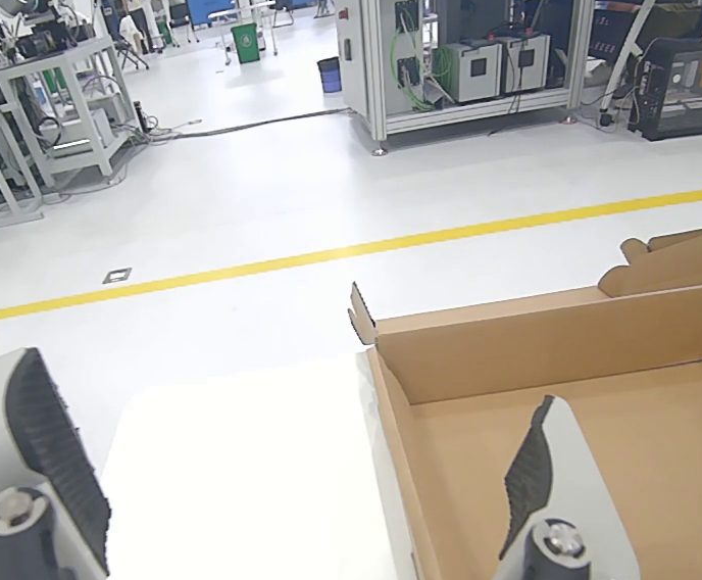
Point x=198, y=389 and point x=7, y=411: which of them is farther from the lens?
point x=198, y=389
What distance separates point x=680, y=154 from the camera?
263cm
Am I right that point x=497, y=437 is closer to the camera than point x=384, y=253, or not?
yep
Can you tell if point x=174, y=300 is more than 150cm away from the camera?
yep
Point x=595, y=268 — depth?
187cm
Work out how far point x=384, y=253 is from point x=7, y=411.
204cm
